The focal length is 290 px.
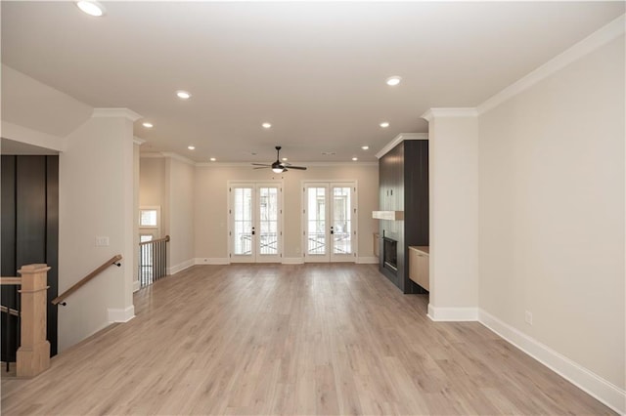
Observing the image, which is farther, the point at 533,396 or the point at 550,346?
the point at 550,346

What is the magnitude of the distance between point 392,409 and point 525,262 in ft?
7.28

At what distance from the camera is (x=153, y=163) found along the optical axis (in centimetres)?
721

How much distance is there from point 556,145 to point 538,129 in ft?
1.04

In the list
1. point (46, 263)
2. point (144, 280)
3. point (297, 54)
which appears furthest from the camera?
point (144, 280)

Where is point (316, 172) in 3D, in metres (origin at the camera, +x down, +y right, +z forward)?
(-1.07, 0.10, 8.63)

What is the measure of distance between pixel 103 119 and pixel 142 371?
345 centimetres

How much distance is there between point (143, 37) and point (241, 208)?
6.52m

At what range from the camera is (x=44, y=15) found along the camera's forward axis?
6.86ft

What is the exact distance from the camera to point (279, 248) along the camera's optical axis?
864 centimetres

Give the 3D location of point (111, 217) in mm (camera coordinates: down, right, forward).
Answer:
(133, -2869, 4098)

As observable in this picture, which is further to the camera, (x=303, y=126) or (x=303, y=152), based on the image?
(x=303, y=152)

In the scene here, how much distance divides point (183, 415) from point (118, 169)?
3393 millimetres

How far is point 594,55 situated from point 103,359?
5.46 m

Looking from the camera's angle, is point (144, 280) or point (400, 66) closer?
point (400, 66)

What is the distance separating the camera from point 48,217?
4.43 metres

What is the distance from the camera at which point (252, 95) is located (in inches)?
139

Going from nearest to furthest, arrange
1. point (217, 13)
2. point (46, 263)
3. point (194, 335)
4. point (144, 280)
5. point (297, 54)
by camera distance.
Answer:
point (217, 13)
point (297, 54)
point (194, 335)
point (46, 263)
point (144, 280)

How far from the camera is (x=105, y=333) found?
3688 millimetres

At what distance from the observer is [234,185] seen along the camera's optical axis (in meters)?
8.63

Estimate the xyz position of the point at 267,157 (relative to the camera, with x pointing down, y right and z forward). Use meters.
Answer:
(-1.35, -1.22, 7.70)

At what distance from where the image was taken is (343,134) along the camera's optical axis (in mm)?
5426

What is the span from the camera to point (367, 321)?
4.05m
